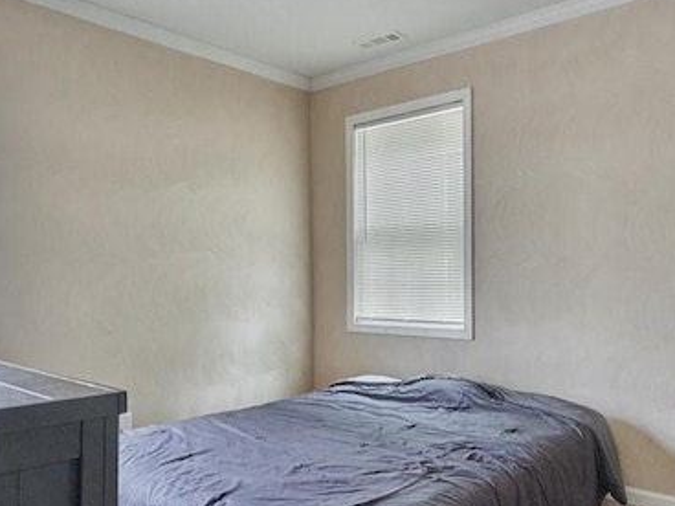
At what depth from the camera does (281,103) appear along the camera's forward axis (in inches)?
176

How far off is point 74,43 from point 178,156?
2.65 ft

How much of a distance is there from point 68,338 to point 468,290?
87.4 inches

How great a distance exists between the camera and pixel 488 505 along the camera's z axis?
6.75 ft

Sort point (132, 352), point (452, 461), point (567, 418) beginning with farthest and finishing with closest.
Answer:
point (132, 352) → point (567, 418) → point (452, 461)

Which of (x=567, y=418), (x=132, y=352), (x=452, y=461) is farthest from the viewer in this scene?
(x=132, y=352)

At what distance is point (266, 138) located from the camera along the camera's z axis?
4.34m

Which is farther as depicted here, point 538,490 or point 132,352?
point 132,352

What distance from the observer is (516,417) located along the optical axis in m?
2.99

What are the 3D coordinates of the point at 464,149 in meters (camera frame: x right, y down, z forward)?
(0.76, -0.62, 3.80)

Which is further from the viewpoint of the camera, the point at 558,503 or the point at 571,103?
the point at 571,103

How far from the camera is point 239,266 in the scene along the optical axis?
4111 millimetres

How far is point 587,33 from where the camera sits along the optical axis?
132 inches

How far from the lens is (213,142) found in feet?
13.1

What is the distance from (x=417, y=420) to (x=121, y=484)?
1.38 metres

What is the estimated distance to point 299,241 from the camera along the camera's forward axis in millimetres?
4550

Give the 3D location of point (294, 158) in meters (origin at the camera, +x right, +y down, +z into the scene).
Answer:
(-0.31, -0.67, 4.54)

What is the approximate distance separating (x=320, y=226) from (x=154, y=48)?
161 cm

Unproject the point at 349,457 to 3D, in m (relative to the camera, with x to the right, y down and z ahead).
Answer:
(0.05, 0.78, 2.38)

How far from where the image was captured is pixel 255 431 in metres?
2.74

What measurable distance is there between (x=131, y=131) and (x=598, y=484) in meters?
3.03

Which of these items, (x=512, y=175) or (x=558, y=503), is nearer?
(x=558, y=503)

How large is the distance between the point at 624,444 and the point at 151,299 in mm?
2649
